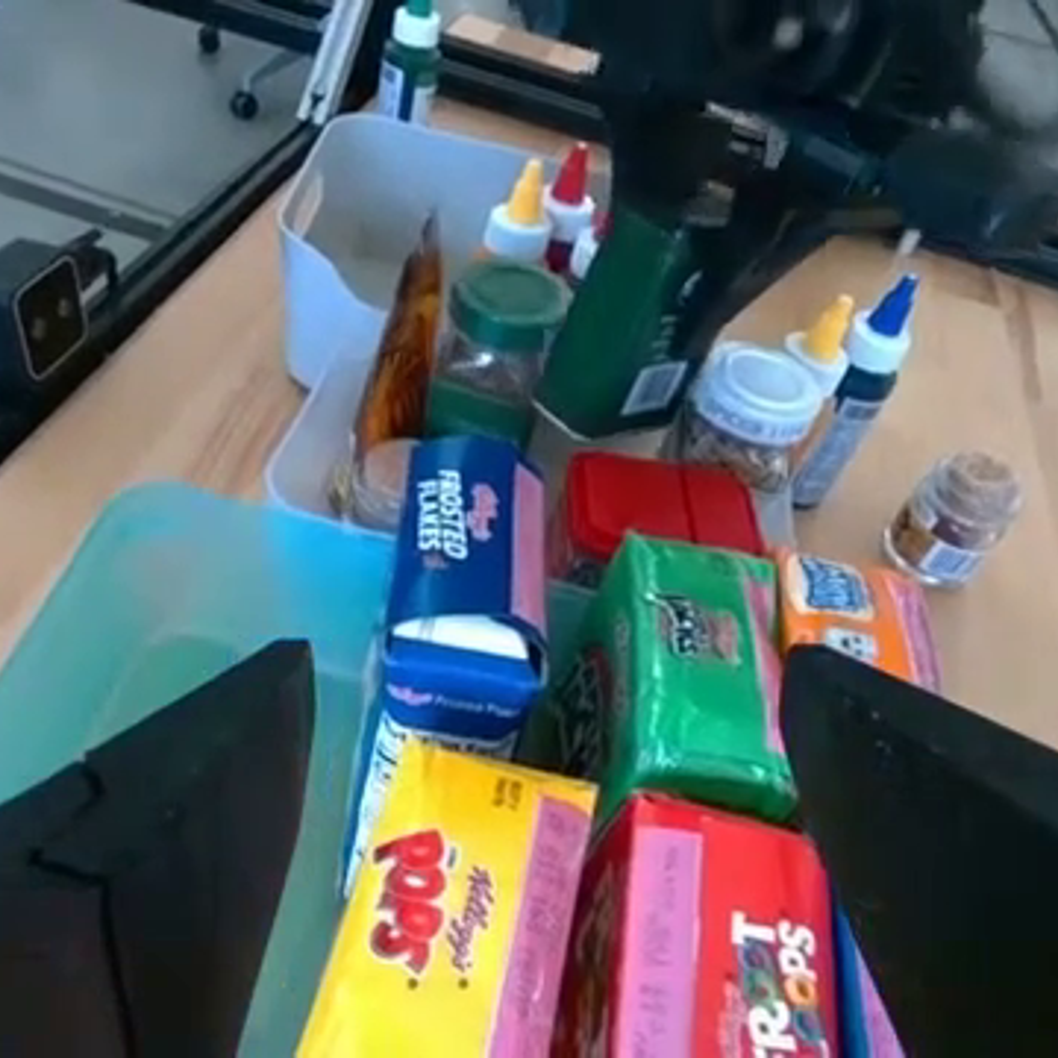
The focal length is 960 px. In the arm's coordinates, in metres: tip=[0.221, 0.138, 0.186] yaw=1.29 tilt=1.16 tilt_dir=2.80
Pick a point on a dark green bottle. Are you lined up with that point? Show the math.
Dark green bottle: pixel (636, 307)
Spot straight below the gripper: (458, 955)
Gap right in the image ≈ 0.054 m
Gap up in the image ≈ 0.207 m
Image right, in the arm's axes = (cos(yaw), sin(yaw)) = (cos(1.29), sin(1.29)) = (0.277, 0.961)
Image up, in the arm's axes = (-sin(yaw), cos(yaw)) = (-0.961, 0.277)
Move = gap right × image right + gap up × image up = 0.054 × (0.277, 0.961) + 0.207 × (-0.961, 0.277) = (-0.184, 0.109) m
Target = tip + move = (0.221, 0.138) + (-0.184, 0.109) = (0.037, 0.247) m
Length of the move = √((-0.184)² + 0.109²) = 0.214 m
Lined up (within 0.02 m)? 0.214 ≥ 0.02, so no
